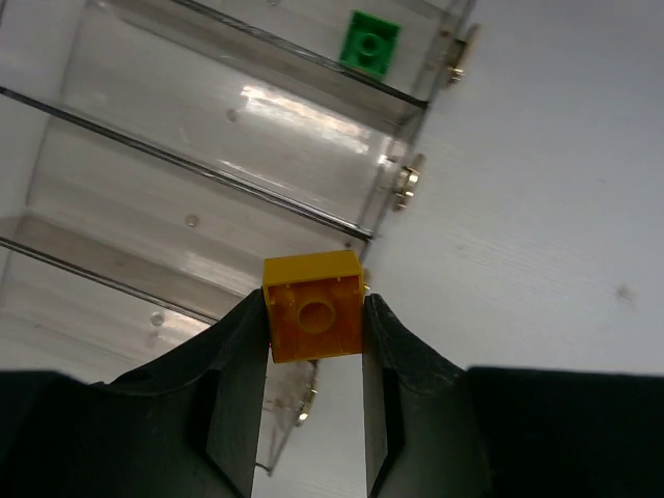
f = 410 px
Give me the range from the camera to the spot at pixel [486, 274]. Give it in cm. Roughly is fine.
approximately 30 centimetres
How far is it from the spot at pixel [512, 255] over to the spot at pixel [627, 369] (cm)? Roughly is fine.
approximately 14 centimetres
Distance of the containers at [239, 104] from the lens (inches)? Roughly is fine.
approximately 11 inches
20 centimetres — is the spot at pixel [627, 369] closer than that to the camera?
no
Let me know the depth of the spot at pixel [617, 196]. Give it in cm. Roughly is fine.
approximately 30 centimetres
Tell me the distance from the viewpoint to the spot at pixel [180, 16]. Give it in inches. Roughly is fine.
approximately 11 inches
